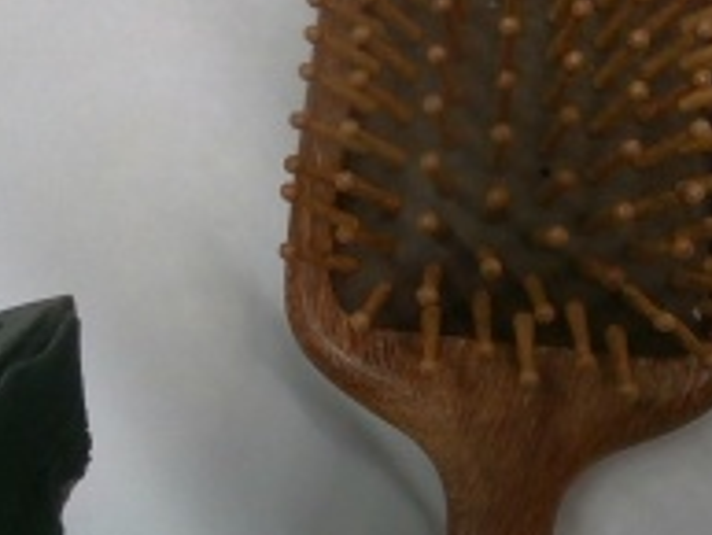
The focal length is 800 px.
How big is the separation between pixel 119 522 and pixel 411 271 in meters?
0.071

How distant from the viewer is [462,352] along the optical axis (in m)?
0.133

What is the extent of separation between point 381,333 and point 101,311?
2.26 inches

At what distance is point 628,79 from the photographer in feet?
0.465

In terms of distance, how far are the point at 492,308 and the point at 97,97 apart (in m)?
0.093

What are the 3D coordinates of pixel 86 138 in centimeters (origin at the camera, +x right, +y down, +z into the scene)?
(-5.5, -2.6, 16.4)

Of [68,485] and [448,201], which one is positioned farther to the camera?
[448,201]

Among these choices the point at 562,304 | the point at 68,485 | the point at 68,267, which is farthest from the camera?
the point at 68,267

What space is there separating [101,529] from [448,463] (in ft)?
0.215

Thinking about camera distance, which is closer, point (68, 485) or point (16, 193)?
point (68, 485)

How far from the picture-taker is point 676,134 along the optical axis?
5.43 inches

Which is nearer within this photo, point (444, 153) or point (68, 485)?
point (68, 485)

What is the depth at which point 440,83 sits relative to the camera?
14.3 centimetres

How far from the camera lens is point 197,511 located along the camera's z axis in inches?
5.71

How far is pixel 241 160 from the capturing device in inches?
6.38

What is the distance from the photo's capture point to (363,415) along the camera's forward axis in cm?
14.9

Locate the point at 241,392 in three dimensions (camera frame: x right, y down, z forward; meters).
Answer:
(-0.022, 0.024, 0.151)

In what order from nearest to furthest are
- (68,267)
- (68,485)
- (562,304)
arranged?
(68,485) → (562,304) → (68,267)

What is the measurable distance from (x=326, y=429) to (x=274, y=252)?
36mm

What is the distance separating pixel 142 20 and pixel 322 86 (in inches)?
1.95

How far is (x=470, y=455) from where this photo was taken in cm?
13.0

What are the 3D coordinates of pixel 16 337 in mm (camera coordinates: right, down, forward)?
(-34, 7, 79)

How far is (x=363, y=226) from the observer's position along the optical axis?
13.8 centimetres
